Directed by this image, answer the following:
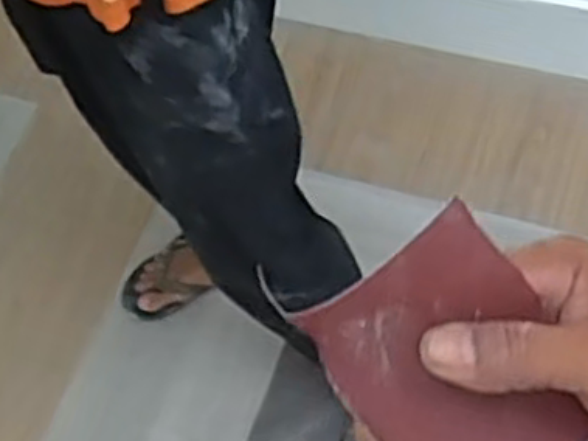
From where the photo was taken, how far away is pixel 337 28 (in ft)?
6.20

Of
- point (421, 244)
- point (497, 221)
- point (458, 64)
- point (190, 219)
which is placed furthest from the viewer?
point (458, 64)

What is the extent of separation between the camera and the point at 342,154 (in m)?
1.77

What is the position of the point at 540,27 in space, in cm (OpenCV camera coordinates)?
(42.7, -33.5, 173.9)

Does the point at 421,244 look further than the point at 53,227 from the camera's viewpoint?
No

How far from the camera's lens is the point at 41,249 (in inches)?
66.72

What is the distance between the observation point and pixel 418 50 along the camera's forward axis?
74.09 inches

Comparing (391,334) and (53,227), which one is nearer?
(391,334)

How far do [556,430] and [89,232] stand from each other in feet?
4.73

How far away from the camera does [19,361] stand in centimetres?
163.2

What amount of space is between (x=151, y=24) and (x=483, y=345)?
0.60 metres

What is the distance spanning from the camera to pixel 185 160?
3.249 ft

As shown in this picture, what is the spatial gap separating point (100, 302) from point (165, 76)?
85.1 cm

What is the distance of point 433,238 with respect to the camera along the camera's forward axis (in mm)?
341

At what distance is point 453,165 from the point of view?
67.86 inches

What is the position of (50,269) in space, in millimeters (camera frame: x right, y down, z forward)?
(-406, 82, 1687)

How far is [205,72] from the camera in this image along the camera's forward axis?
3.005ft

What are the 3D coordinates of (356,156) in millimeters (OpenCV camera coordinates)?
(109, -113, 1766)

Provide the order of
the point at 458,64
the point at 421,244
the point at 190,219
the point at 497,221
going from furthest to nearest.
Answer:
1. the point at 458,64
2. the point at 497,221
3. the point at 190,219
4. the point at 421,244

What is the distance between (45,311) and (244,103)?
0.84 meters

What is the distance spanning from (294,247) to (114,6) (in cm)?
37.3

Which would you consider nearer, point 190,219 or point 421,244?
point 421,244

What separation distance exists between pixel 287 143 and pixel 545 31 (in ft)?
2.79
